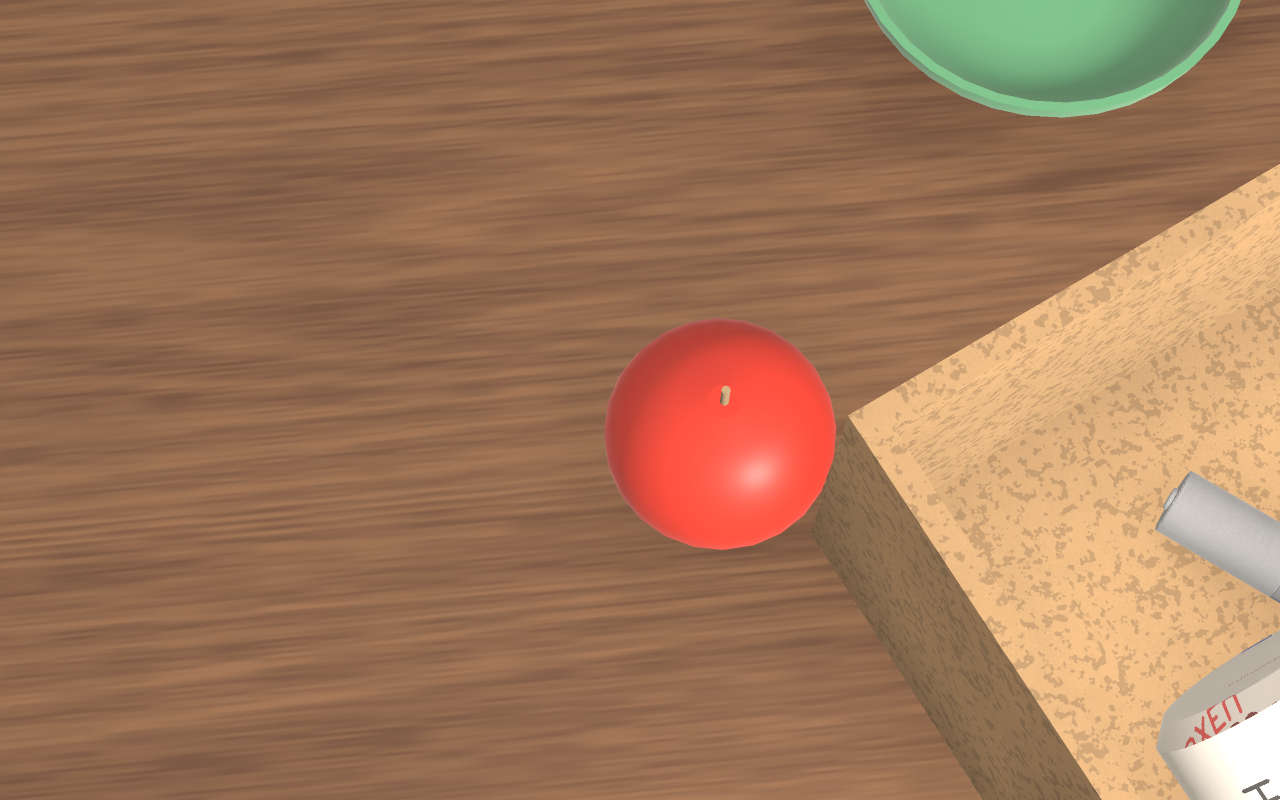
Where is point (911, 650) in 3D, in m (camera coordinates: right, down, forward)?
(0.079, 0.072, 0.660)

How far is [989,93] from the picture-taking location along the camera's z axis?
709mm

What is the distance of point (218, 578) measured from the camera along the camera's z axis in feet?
2.281

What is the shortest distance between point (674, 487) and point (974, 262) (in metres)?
0.143

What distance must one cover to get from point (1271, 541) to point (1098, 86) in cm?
16.0

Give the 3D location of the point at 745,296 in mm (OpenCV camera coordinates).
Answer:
(34, -33, 725)

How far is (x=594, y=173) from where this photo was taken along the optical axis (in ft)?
2.420

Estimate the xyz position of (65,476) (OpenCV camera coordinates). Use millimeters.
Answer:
(-178, 24, 705)

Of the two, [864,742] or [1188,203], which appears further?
[1188,203]

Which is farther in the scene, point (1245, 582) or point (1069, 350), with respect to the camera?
point (1245, 582)

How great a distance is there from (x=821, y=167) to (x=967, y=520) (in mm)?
126

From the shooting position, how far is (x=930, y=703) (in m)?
0.673

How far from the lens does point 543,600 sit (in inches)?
27.32

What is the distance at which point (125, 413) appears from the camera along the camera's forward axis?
711 millimetres

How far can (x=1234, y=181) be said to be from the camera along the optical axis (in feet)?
2.424

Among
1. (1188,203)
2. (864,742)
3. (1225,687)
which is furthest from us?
(1188,203)

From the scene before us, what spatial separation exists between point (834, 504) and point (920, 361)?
0.085 meters

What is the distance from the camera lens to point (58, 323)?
720 millimetres

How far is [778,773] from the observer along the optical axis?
67.8 centimetres

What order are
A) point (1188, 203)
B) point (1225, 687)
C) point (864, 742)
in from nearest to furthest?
point (1225, 687) → point (864, 742) → point (1188, 203)

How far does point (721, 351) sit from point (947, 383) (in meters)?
0.086

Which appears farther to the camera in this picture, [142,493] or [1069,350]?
[142,493]

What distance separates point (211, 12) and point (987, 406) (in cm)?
29.7
